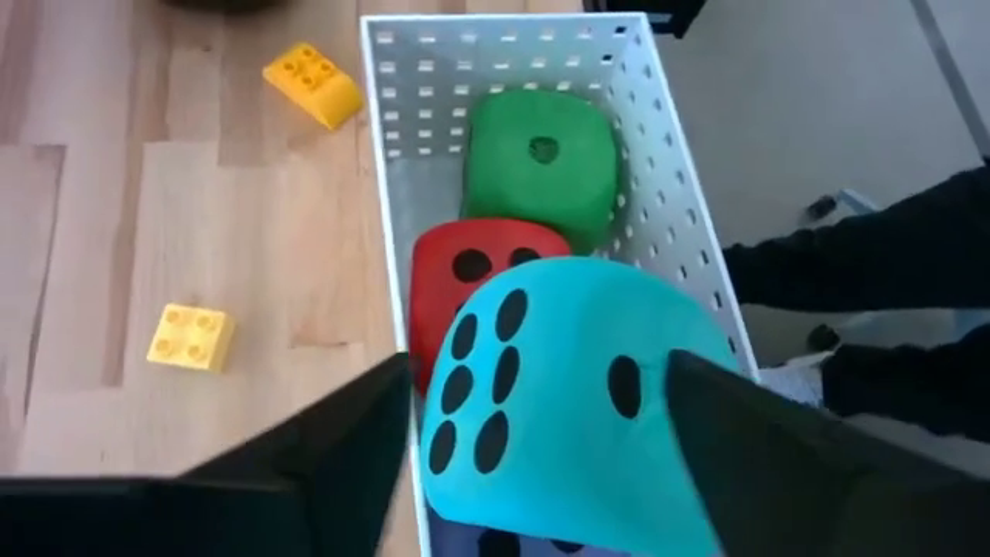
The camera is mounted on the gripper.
1. Say right or left: where are the gripper jaws relative to the white tray located at column 681, row 186 in the photo?
Left.
2. To get the white tray located at column 681, row 186 over to the teal die located at column 563, row 406, would it have to move closer to the camera or farther from the camera?
Closer.
3. Based on this camera view, which vertical direction (down or up) increases the gripper's clearance from the teal die located at column 563, row 406?
Up.
4. In the displayed image, does the white tray located at column 681, row 186 lie down or up relative to the teal die located at column 563, row 406?
Up.
